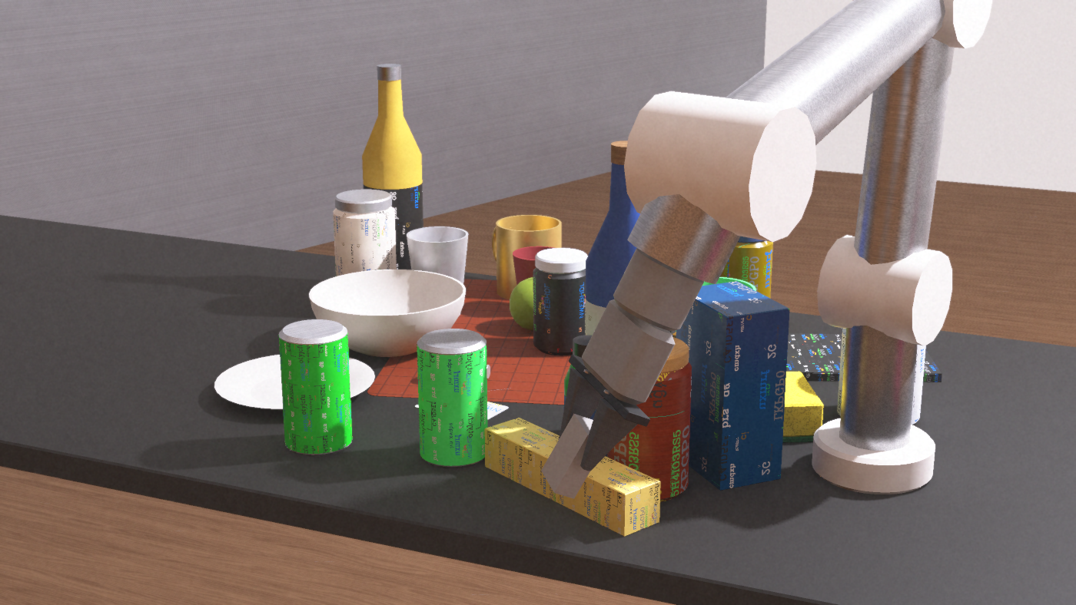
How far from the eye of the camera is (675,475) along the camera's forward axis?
1.32 m

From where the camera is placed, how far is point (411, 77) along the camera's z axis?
5186 mm

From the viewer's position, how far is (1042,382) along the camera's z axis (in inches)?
63.75

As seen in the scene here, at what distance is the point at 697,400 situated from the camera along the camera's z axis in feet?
4.50

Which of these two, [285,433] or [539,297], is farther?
[539,297]

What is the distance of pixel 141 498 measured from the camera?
122.27 inches

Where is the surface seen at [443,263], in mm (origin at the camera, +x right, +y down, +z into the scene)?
(-115, -48, 1797)

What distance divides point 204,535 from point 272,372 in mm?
1417

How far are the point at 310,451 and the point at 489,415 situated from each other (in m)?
0.20

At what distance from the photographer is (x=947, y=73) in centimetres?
127.9

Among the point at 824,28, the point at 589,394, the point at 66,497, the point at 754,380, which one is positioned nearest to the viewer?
the point at 589,394

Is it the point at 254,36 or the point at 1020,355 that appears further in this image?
the point at 254,36

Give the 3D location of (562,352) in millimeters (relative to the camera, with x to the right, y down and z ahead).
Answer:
(29, 58, 1697)

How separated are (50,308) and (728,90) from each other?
5.06 m

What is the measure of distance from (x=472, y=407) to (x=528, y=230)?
0.61 meters

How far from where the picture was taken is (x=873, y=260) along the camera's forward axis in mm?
1308

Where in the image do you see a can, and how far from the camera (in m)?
[452,398], 1.375 m

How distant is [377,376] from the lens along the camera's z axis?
1.64 m
